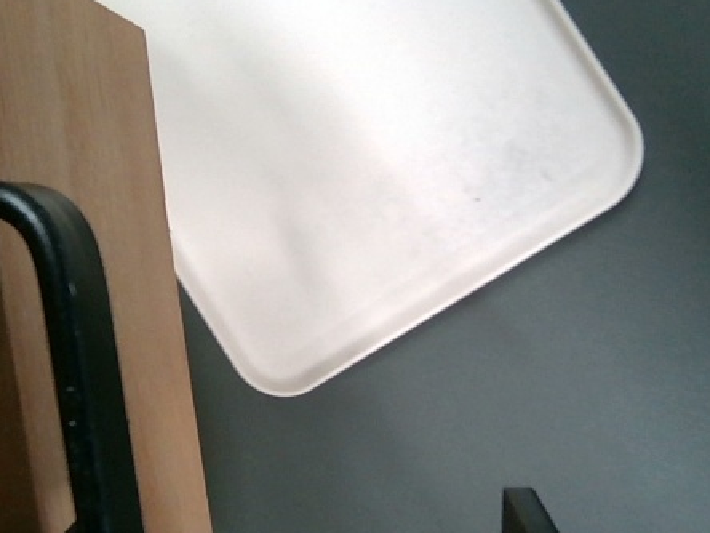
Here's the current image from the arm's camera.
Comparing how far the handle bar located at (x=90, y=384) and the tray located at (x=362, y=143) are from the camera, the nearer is the handle bar.
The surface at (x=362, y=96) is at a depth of 0.362 m.
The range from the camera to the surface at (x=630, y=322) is 0.344 m.
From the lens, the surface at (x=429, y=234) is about 0.362 m away.
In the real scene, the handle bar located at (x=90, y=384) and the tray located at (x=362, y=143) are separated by 0.276 m, point to point.
